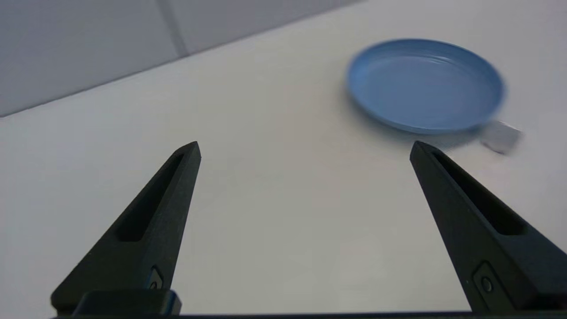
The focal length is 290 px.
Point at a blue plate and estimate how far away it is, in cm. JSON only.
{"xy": [424, 84], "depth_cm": 40.6}
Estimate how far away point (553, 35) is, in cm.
45.9
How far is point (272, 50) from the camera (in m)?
0.514
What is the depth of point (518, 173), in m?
0.305
